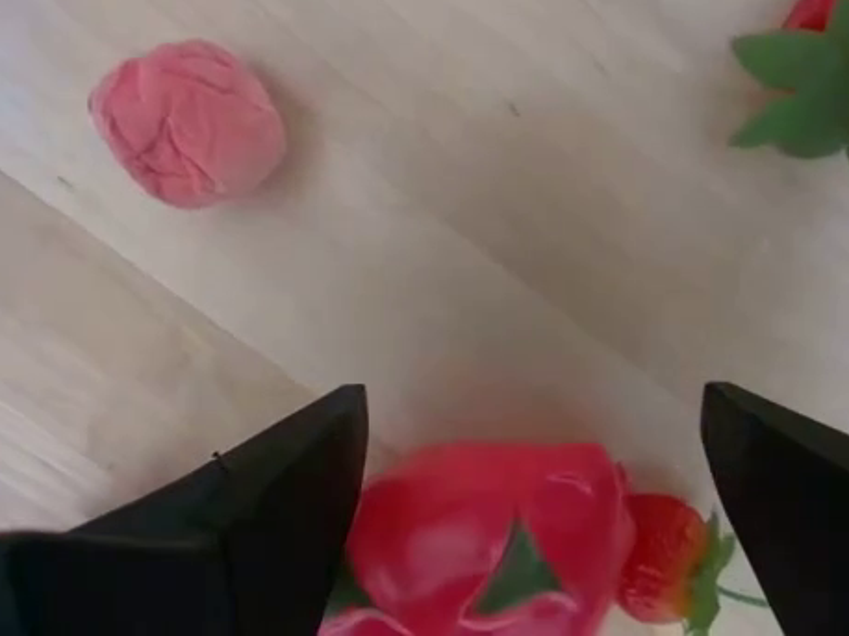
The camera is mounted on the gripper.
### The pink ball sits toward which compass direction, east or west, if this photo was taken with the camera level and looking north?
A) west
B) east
A

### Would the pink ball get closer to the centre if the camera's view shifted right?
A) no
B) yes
A

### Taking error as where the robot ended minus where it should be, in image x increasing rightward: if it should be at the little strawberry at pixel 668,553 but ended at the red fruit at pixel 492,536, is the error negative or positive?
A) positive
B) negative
B

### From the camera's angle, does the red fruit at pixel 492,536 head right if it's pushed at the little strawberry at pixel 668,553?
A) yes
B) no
A

